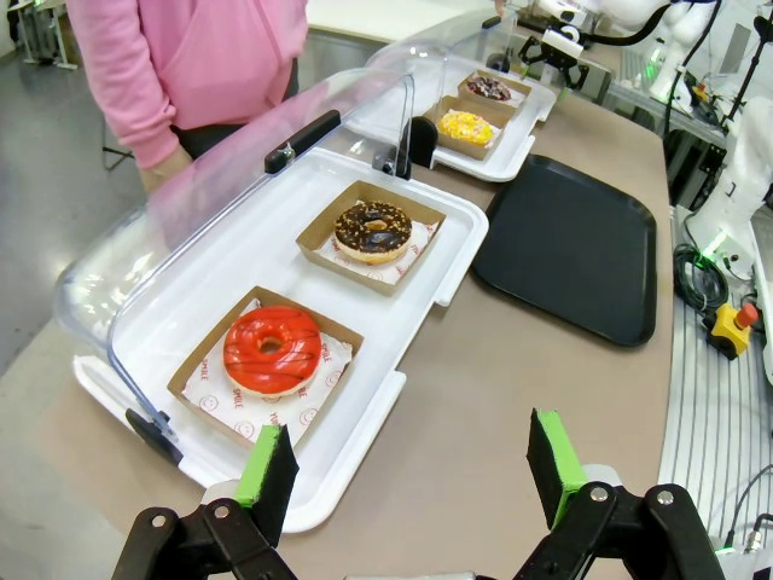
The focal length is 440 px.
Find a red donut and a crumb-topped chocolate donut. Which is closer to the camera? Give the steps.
Red donut: pixel (272, 349), depth ≈ 40.6 cm
Crumb-topped chocolate donut: pixel (375, 228), depth ≈ 52.7 cm
Depths: 40.6 < 52.7
Closer to the camera: red donut
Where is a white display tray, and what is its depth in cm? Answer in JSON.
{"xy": [248, 250], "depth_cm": 52.2}
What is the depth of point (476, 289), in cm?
51.7
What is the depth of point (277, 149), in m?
0.305
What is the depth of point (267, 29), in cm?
58.9
